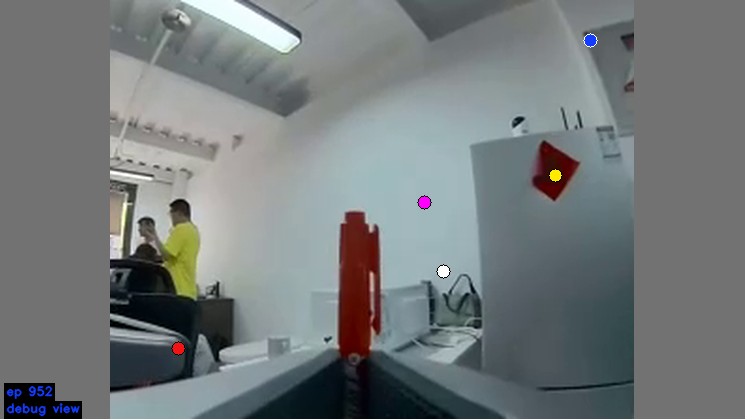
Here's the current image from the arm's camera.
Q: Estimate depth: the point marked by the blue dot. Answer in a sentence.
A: I'd estimate 1.09 meters.
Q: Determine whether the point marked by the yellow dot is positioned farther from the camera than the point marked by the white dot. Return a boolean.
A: false
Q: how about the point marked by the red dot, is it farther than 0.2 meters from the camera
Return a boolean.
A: false
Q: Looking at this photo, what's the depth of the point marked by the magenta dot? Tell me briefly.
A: Estimated at 1.80 meters.
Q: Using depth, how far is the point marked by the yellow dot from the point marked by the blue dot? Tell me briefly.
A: Looks like 0.91 meters.
